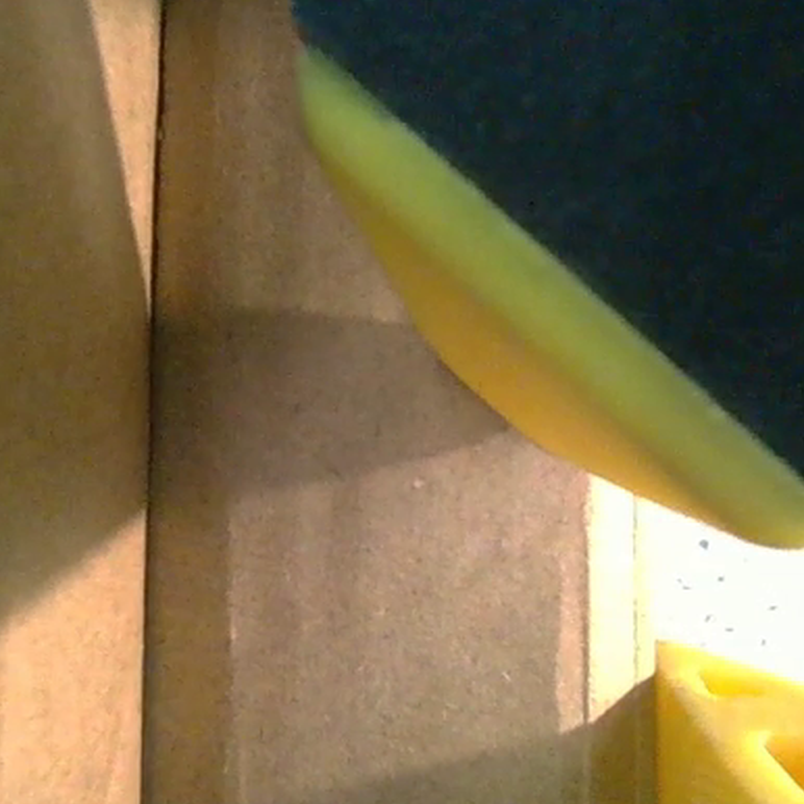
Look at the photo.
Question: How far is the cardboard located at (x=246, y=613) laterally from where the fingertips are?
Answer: left by 1.4 centimetres

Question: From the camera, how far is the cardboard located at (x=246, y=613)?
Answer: 7.3 centimetres

